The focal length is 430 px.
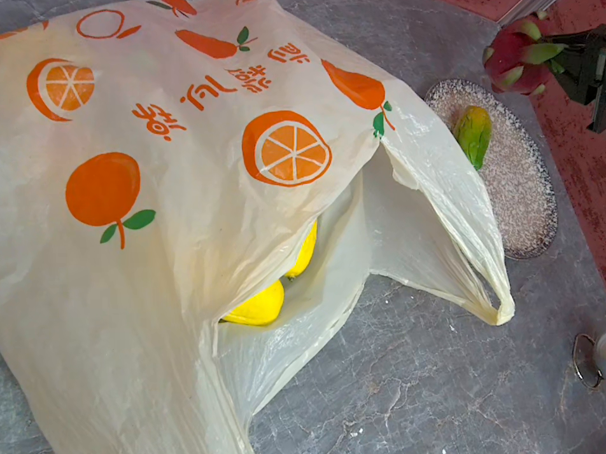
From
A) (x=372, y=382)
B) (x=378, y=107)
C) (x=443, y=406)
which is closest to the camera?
(x=378, y=107)

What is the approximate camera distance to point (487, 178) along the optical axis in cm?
61.9

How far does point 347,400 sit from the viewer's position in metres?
0.387

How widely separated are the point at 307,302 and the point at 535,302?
39.0 cm

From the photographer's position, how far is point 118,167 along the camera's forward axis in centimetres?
23.8

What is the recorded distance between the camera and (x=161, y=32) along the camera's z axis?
0.310 m

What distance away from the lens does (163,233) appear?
21.8 centimetres

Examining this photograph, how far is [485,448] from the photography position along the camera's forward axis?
0.445 m

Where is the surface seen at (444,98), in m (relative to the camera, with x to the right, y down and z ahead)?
(0.208, -0.176, 0.630)

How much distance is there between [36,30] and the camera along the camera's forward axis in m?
0.296

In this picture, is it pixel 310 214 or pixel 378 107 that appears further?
pixel 378 107

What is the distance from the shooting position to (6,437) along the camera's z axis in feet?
0.863

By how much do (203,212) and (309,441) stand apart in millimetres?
226

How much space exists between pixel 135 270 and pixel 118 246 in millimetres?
17

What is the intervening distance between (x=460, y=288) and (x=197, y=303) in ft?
0.920

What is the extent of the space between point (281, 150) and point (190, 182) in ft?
0.182

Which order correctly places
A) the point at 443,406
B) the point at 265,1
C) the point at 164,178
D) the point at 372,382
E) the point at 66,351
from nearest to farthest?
the point at 66,351 → the point at 164,178 → the point at 265,1 → the point at 372,382 → the point at 443,406

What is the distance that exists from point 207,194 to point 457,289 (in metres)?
0.269

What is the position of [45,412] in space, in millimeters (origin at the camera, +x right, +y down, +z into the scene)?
(-119, 80, 197)

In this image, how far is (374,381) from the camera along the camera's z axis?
40.9 centimetres

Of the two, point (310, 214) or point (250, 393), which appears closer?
point (310, 214)

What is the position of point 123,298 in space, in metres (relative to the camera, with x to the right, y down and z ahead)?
(-0.086, 0.032, 0.205)

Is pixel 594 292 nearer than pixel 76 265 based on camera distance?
No
